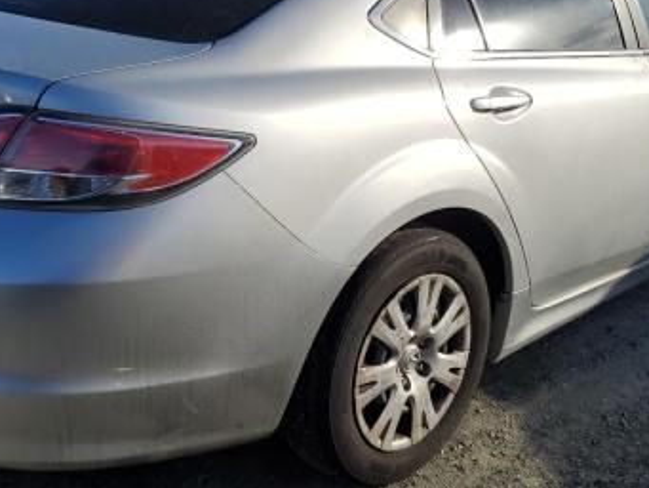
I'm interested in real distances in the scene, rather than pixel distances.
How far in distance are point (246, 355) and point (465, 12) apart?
1.20 metres

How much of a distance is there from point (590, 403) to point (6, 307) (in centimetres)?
207

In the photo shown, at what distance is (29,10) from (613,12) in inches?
75.5

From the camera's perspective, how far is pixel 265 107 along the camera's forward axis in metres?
2.25

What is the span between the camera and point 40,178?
80.8 inches

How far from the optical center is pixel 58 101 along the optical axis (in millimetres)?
2061

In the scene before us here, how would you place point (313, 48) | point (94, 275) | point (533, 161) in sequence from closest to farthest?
point (94, 275) → point (313, 48) → point (533, 161)

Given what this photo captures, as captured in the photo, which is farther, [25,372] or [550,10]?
[550,10]

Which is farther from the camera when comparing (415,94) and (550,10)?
(550,10)

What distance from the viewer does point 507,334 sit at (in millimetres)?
3105

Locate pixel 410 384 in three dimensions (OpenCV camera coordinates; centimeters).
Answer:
(23, 38, 276)

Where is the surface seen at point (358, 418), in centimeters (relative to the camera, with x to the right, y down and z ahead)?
(9, 45, 264)

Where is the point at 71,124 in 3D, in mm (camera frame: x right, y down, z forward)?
(-520, -244, 2056)

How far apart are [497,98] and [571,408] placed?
113 centimetres

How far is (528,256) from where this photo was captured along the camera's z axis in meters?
3.01

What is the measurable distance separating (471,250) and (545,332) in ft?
1.88

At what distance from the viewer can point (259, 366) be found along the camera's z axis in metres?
2.34

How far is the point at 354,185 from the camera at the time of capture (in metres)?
2.40

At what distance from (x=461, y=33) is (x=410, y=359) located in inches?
36.0

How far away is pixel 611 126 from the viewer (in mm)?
3217

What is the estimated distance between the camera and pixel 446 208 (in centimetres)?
268

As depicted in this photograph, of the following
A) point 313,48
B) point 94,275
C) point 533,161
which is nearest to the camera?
point 94,275

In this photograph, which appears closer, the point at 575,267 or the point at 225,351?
the point at 225,351
